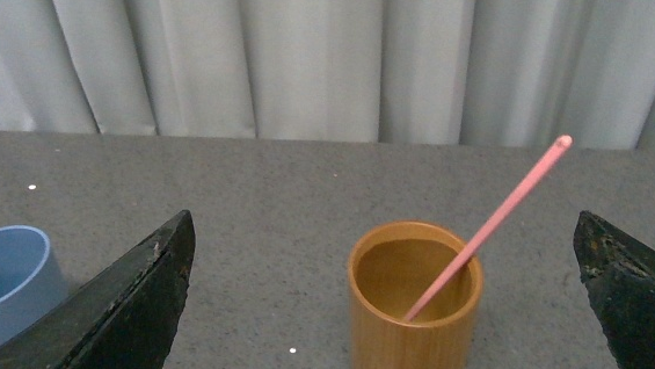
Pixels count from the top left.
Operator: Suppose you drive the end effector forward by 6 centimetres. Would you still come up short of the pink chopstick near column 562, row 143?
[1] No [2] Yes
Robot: 2
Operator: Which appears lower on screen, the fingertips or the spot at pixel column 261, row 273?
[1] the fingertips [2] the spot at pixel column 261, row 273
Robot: 2
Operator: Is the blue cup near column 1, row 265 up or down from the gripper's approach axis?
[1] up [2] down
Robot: 2
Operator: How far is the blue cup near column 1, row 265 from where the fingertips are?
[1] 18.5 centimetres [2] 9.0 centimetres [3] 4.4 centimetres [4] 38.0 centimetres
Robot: 4
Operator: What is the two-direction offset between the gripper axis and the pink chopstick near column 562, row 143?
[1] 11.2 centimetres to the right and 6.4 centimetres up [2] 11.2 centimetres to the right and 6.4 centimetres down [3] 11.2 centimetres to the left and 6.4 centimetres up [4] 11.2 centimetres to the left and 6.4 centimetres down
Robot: 2
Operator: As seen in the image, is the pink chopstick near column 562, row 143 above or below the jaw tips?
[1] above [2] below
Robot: 1
